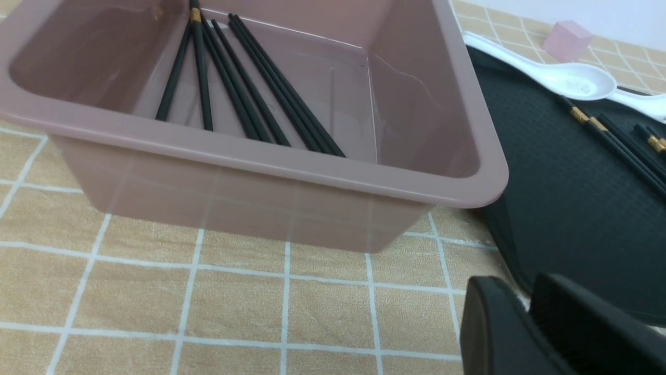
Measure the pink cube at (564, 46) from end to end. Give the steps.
True size ≈ 4.8 cm
Edges: (556, 58), (579, 25)
Size in the image = √((579 − 556)² + (58 − 25)²) = 40 px
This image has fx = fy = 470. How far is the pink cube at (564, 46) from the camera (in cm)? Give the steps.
Distance = focal length × true size ÷ size in the image = 470 × 4.8 ÷ 40 = 56.4 cm
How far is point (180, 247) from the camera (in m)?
0.249
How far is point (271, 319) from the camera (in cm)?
23.5
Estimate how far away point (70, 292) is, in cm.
21.7
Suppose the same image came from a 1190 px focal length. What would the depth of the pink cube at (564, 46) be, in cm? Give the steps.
Distance = focal length × true size ÷ size in the image = 1190 × 4.8 ÷ 40 = 142.8 cm
